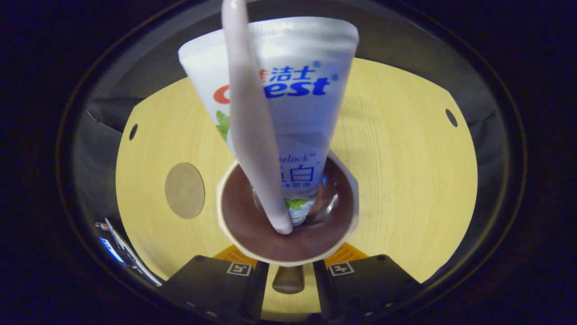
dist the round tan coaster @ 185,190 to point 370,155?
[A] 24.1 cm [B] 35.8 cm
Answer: A
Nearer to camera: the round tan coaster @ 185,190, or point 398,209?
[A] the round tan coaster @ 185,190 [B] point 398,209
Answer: B
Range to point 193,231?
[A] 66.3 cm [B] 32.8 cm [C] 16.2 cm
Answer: C
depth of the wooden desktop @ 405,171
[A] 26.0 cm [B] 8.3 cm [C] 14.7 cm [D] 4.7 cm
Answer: C
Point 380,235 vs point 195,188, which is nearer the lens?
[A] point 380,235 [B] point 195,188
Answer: A
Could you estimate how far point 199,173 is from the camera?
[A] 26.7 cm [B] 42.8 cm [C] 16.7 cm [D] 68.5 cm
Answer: C
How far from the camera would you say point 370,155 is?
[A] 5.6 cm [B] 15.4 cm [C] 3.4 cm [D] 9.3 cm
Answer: B
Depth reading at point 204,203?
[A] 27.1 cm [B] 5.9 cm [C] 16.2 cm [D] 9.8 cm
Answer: C
